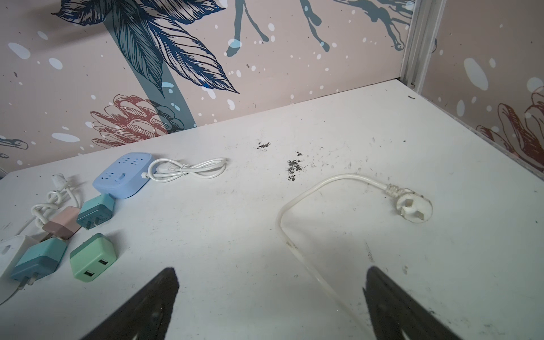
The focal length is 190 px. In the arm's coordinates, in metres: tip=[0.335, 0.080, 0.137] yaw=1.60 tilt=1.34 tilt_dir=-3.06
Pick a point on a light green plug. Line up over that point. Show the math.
Light green plug: pixel (93, 256)
Going straight down, the gripper lands at: (300, 334)
Gap right in the picture: about -0.262 m
Gap up in the picture: about 0.083 m
Picture right, in the arm's axes = (cos(yaw), sin(yaw)) = (cos(1.60), sin(1.60)) = (-0.029, 1.000)
Picture up, in the arm's axes = (-sin(yaw), cos(yaw)) = (-1.000, -0.029)
Move = gap right * picture right + gap up * picture up = -0.262 * (-0.029, 1.000) + 0.083 * (-1.000, -0.029) = (-0.075, -0.264) m
Target = tip + move = (0.335, 0.080) + (-0.075, -0.264) = (0.260, -0.184) m
Distance to move = sqrt((-0.075)^2 + (-0.264)^2) = 0.274 m
Lined up before moving (within 0.02 m)? 0.274 >= 0.02, so no
